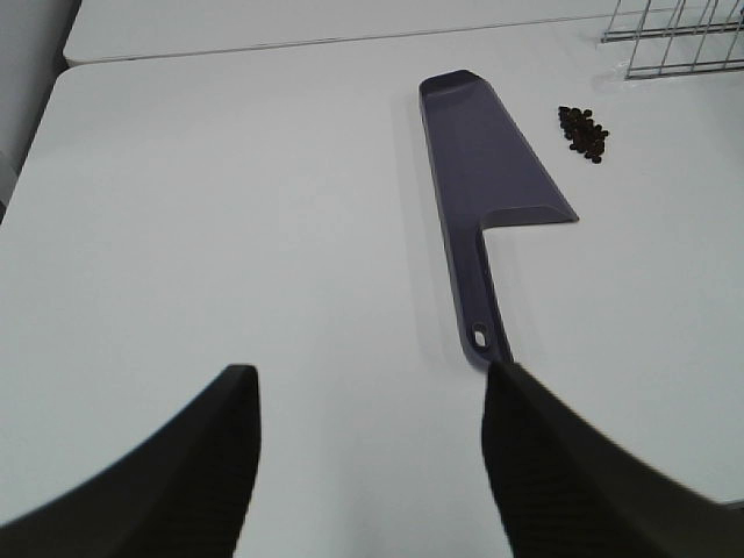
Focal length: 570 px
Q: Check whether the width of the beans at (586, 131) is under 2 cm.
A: No
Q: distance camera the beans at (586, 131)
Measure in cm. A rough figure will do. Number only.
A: 54
